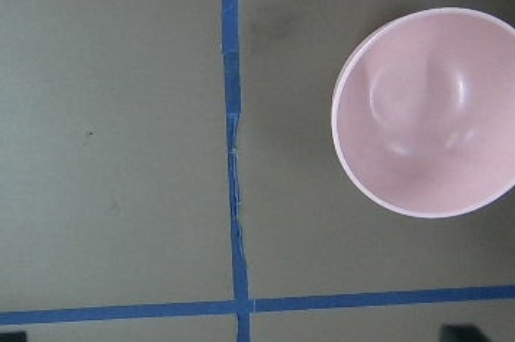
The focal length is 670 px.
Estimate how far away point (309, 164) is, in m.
0.432
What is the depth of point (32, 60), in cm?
41.7
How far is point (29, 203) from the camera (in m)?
0.440
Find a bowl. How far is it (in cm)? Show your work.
Location: (443, 96)
Opposite edges: (426, 11), (455, 215)
Span in pixels = √((455 - 426)² + (215 - 11)²) = 206 px
Physical span ≈ 11.6 cm
Depth = focal length × physical span / span in pixels = 670 × 11.6 / 206 = 37.7 cm
